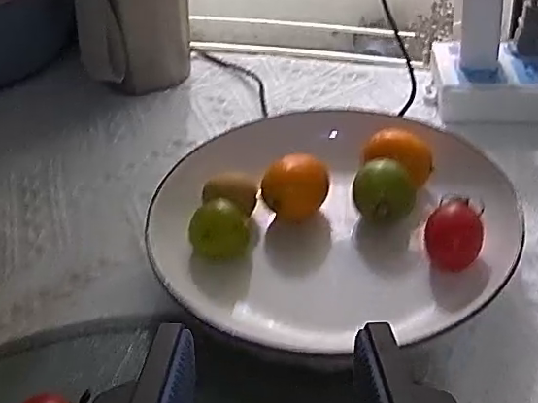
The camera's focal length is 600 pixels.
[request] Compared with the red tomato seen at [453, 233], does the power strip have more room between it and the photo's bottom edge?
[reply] yes
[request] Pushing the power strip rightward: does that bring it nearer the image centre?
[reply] no
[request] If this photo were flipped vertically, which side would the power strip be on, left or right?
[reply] right
